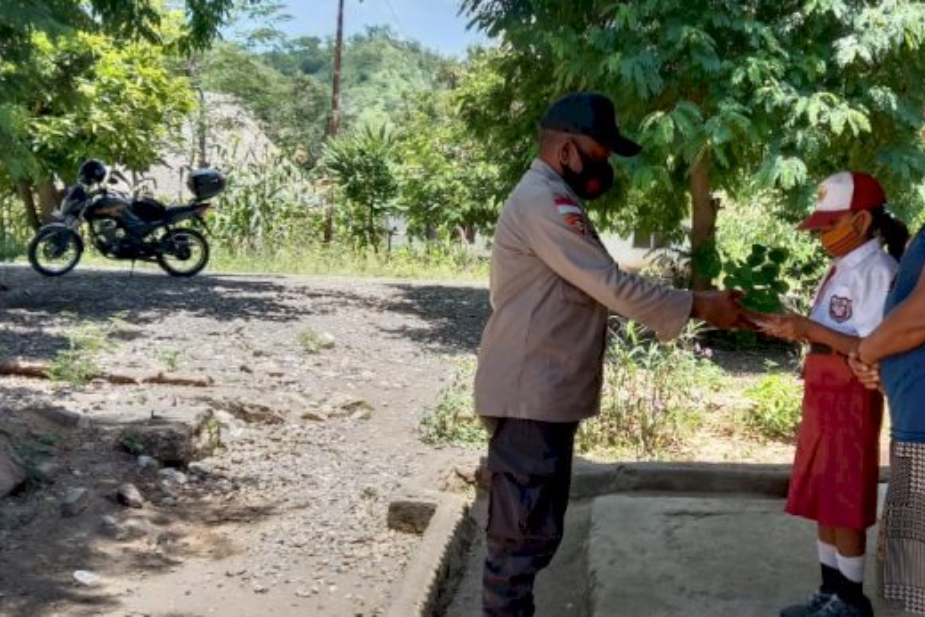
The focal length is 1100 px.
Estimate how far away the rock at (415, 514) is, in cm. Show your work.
Opposite edges: (386, 516), (433, 515)
Physical span ≈ 22.1 cm
Apparent span = sqrt((433 - 386)^2 + (516 - 515)^2) = 47 px
Depth = focal length * physical span / apparent span = 1100 * 22.1 / 47 = 517.2 cm
